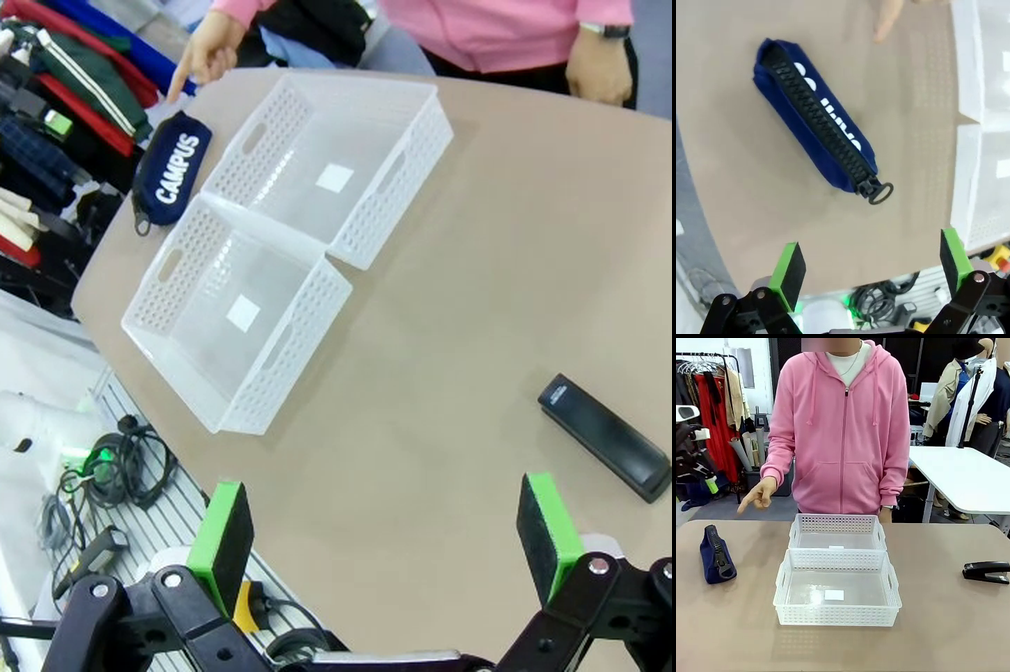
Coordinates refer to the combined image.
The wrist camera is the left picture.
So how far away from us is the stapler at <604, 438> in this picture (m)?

~0.320 m.

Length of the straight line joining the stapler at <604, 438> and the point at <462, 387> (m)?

~0.144 m.

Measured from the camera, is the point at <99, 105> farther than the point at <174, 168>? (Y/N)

Y.

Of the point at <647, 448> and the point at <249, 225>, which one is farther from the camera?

The point at <249, 225>.

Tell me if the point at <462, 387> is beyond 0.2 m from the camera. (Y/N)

Y.

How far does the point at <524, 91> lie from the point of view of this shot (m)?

~0.509 m.

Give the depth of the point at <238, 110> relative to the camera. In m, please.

~0.861 m.

